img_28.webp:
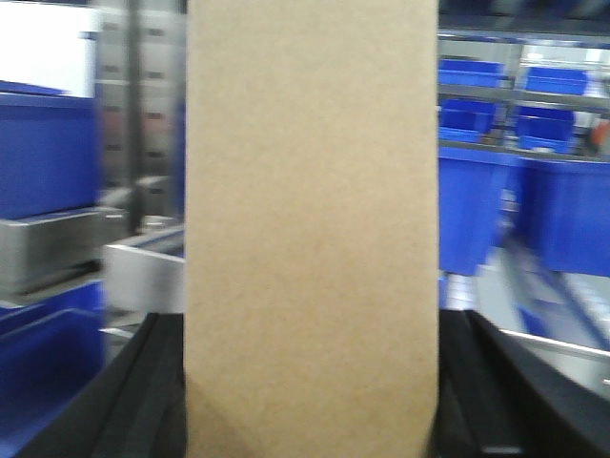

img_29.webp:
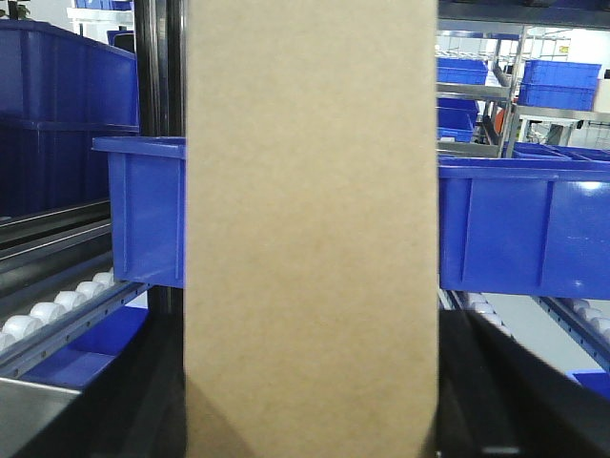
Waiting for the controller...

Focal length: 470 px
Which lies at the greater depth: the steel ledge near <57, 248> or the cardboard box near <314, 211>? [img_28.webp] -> the steel ledge
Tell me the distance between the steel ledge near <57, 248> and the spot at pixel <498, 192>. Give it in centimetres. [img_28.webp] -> about 61.0 cm
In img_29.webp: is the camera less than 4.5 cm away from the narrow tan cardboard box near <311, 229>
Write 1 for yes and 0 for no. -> 0
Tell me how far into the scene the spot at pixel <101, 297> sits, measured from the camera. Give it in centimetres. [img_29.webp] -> about 55.5 cm
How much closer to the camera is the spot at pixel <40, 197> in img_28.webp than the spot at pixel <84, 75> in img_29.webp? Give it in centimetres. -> 25.0 cm
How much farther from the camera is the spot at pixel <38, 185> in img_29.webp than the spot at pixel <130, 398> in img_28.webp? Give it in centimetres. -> 66.4 cm
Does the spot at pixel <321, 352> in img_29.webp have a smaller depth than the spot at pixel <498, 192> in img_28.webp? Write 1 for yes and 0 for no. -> 1
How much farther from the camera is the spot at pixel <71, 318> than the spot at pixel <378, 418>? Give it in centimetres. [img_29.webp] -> about 41.1 cm
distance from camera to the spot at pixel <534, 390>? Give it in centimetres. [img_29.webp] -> about 7.3 cm
